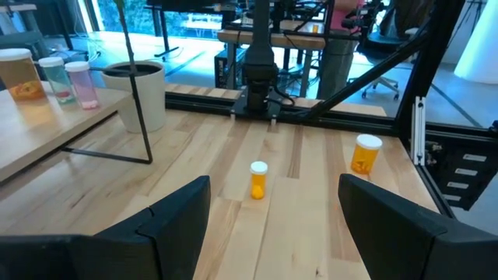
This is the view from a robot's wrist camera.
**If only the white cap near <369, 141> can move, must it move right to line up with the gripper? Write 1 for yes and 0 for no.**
0

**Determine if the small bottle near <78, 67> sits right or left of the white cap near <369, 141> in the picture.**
left

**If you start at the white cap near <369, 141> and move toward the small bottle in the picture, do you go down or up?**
up

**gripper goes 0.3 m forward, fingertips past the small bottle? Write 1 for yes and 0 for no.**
1

